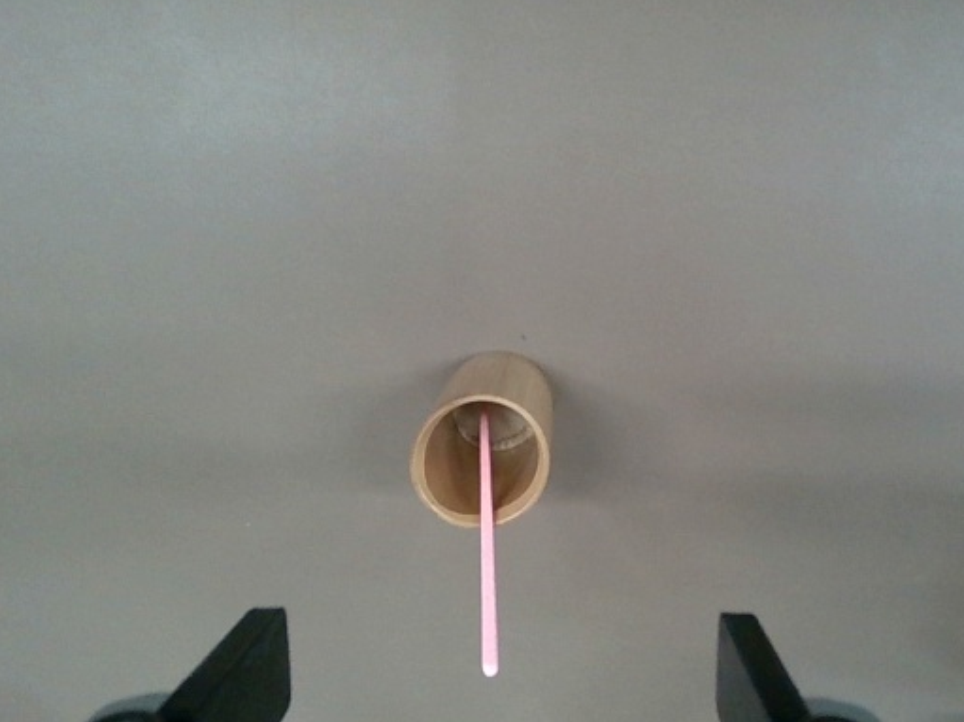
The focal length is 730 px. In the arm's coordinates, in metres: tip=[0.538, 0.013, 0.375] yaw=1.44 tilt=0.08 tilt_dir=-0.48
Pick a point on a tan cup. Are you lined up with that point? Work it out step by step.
Tan cup: at (502, 381)
Going straight down, the gripper lands at: (552, 350)
Gap right in the image: about -0.029 m
Gap up in the image: about -0.005 m
Image right, in the arm's axes = (cos(yaw), sin(yaw)) = (cos(1.44), sin(1.44)) = (0.130, 0.991)
Image up, in the arm's axes = (-sin(yaw), cos(yaw)) = (-0.991, 0.130)
Move = gap right * image right + gap up * image up = -0.029 * (0.130, 0.991) + (-0.005) * (-0.991, 0.130) = (0.001, -0.029) m
New position = tip + move = (0.538, 0.013) + (0.001, -0.029) = (0.539, -0.016) m
Distance to move = sqrt(0.001^2 + (-0.029)^2) = 0.029 m
Lined up (within 0.02 m)? 0.029 >= 0.02, so no
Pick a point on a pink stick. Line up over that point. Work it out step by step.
Pink stick: at (485, 438)
Going straight down, the gripper lands at: (552, 350)
Gap right in the image: about -0.042 m
Gap up in the image: about -0.044 m
Image right, in the arm's axes = (cos(yaw), sin(yaw)) = (cos(1.44), sin(1.44)) = (0.130, 0.991)
Image up, in the arm's axes = (-sin(yaw), cos(yaw)) = (-0.991, 0.130)
Move = gap right * image right + gap up * image up = -0.042 * (0.130, 0.991) + (-0.044) * (-0.991, 0.130) = (0.038, -0.047) m
New position = tip + move = (0.538, 0.013) + (0.038, -0.047) = (0.576, -0.034) m
Distance to move = sqrt(0.038^2 + (-0.047)^2) = 0.060 m
Lined up to begin with (within 0.02 m)? 0.060 >= 0.02, so no
